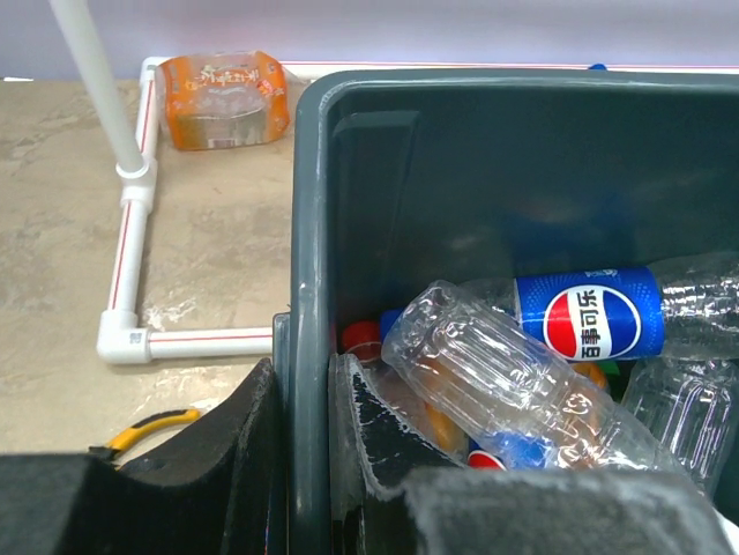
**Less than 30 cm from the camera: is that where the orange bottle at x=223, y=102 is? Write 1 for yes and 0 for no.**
0

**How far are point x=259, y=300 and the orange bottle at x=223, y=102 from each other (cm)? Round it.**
23 cm

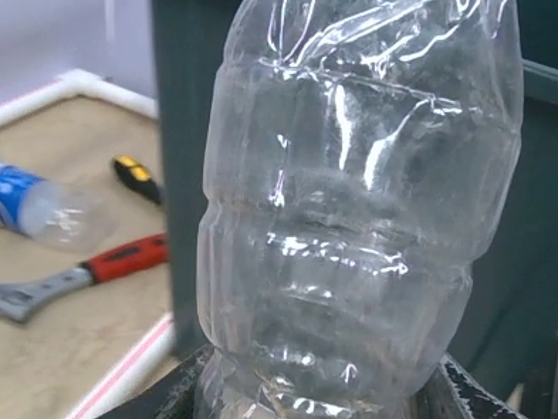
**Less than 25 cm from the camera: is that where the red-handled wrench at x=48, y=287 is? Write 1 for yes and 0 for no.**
0

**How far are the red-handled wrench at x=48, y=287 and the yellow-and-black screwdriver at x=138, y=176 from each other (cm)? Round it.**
19 cm

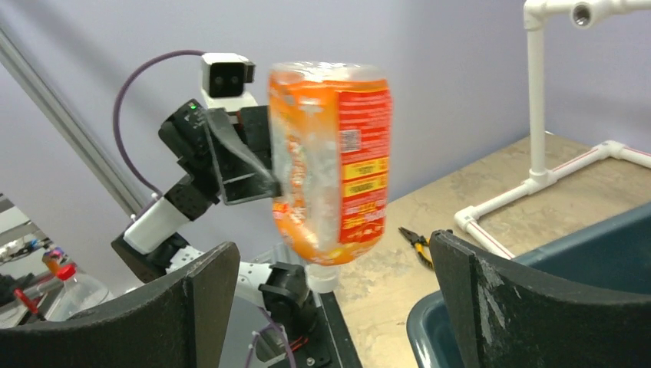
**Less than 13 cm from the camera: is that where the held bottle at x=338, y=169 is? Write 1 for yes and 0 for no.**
0

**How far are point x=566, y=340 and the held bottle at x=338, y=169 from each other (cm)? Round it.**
14 cm

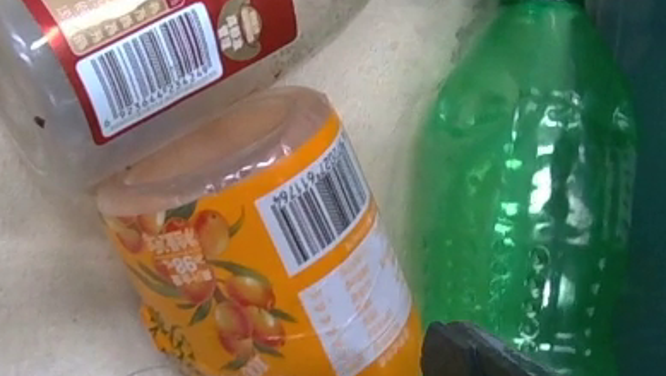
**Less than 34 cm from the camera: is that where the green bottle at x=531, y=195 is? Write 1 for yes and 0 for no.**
1

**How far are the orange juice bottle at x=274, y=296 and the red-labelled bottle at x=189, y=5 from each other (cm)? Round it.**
6 cm

